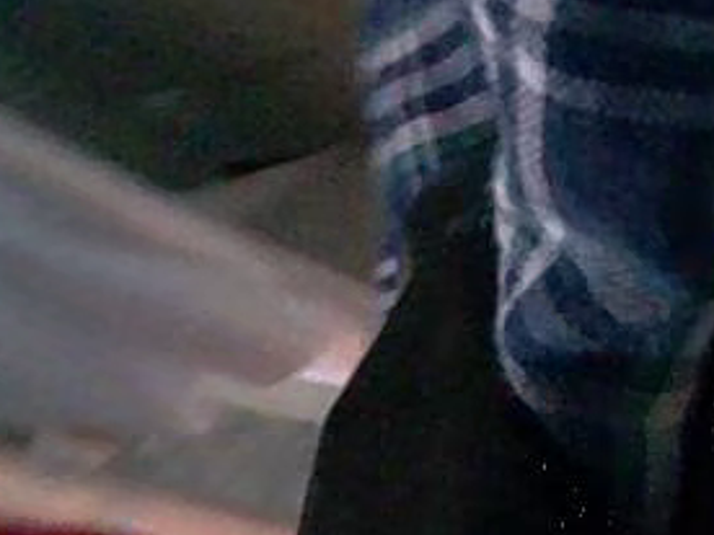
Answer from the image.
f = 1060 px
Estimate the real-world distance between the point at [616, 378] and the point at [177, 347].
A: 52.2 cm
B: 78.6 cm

A

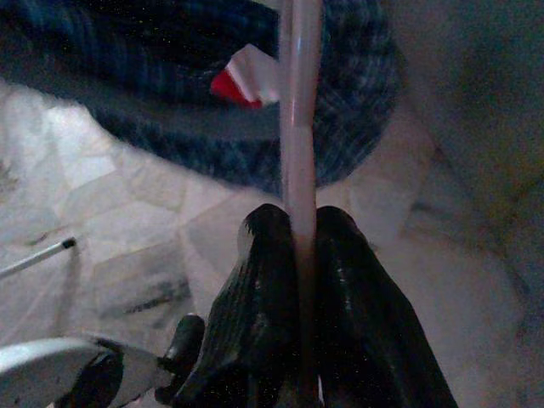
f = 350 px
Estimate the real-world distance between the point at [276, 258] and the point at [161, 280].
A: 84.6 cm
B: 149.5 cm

A

